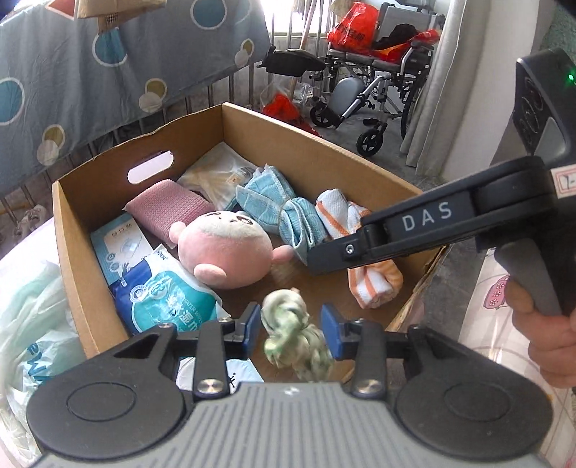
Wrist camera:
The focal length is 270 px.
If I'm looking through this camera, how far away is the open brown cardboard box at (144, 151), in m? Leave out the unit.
0.326
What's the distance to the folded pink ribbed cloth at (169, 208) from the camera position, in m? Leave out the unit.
0.323
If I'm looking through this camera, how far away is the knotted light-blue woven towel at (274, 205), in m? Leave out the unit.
0.303
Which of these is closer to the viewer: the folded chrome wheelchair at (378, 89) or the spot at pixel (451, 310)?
spot at pixel (451, 310)
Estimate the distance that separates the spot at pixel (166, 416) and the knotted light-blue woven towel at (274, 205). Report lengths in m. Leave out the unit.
0.271
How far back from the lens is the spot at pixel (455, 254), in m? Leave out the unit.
0.930
